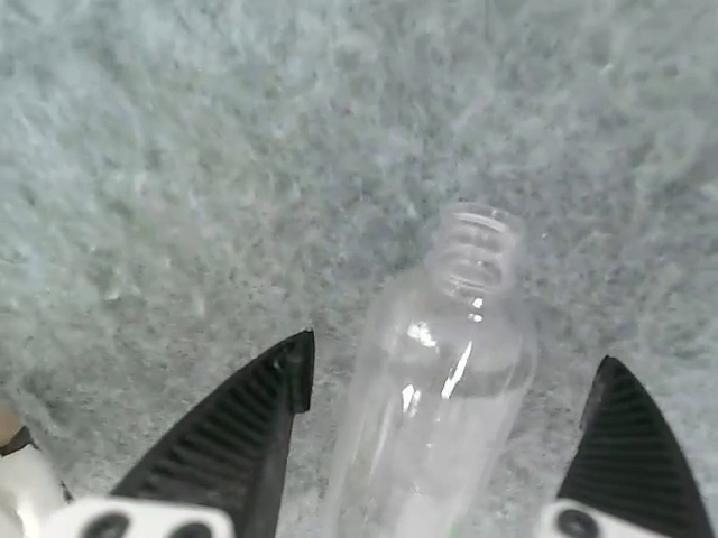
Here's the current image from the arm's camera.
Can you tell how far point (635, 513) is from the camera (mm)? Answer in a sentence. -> It's about 76 millimetres away.
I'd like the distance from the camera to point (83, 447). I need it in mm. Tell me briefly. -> 177 millimetres or so.
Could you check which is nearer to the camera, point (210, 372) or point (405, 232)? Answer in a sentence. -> That's point (405, 232).
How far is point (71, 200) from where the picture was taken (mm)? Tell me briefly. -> Close to 139 millimetres.
